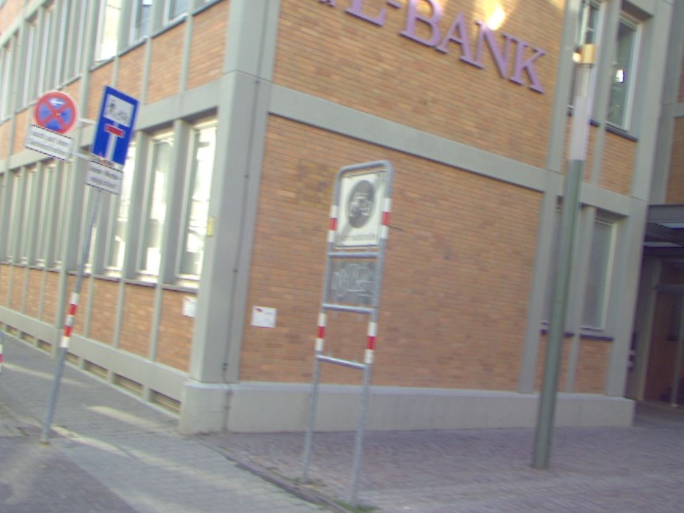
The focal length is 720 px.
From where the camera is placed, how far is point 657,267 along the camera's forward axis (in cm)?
1779

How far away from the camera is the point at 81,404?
8.27 metres

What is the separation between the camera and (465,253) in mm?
10103

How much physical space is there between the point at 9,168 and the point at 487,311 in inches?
438

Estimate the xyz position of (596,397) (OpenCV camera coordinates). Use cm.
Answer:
(412, 222, 1195)

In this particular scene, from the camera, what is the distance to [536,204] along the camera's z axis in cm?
1097

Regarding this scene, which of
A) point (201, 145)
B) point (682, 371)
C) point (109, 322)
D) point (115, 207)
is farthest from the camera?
point (682, 371)

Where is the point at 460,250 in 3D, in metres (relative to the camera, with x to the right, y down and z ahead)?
(1.61, -0.07, 10.07)

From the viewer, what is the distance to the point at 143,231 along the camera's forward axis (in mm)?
9744

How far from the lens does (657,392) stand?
1800cm

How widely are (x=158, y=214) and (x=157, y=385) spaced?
7.29 feet

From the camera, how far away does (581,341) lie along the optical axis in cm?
1180

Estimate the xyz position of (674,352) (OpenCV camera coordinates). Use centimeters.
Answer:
(817, 231, 1834)

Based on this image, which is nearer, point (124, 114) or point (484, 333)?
point (124, 114)

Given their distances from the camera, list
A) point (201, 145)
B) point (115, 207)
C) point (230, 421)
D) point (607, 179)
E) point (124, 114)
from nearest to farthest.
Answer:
point (124, 114)
point (230, 421)
point (201, 145)
point (115, 207)
point (607, 179)

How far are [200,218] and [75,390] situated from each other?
2833 mm

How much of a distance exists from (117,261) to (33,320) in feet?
12.1

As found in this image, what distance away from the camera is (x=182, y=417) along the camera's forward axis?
747 cm

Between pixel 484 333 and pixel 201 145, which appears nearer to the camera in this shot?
pixel 201 145

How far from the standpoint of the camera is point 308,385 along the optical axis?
8.49 metres

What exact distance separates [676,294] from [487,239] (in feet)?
34.4

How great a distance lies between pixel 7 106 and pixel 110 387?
10.2m

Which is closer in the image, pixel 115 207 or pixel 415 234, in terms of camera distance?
pixel 415 234
